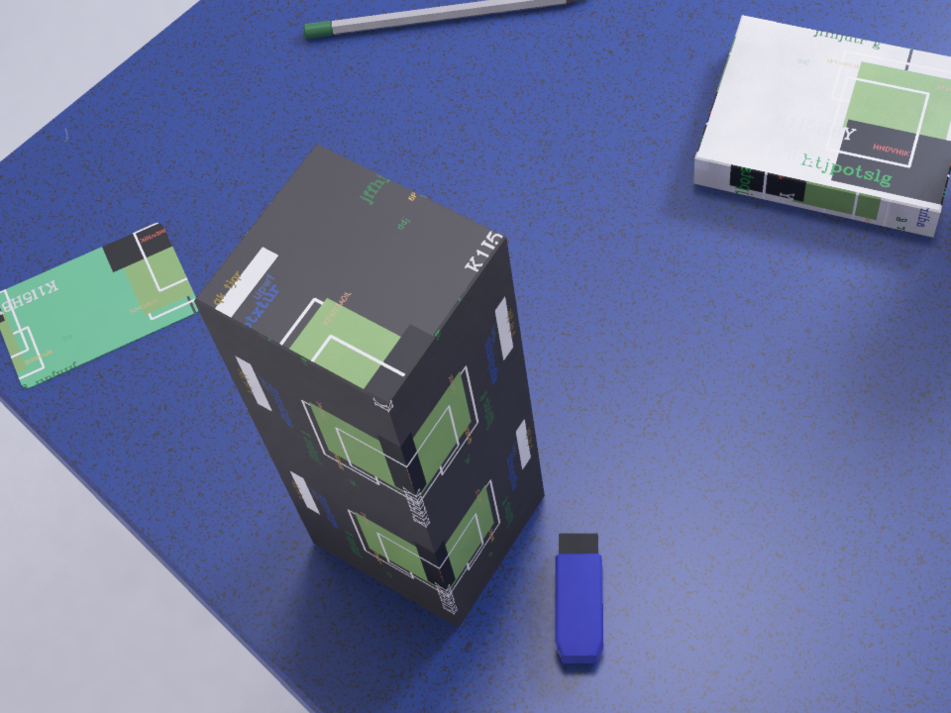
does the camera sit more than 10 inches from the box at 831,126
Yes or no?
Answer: Yes.
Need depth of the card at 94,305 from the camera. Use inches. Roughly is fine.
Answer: 30 inches.
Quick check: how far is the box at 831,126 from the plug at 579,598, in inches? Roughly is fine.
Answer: 10 inches.
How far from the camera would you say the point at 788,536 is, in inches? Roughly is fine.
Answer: 27 inches.
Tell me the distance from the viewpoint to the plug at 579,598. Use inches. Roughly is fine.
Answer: 26 inches.
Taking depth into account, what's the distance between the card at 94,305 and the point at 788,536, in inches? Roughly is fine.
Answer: 13 inches.
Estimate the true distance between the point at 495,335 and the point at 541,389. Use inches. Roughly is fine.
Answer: 7 inches.
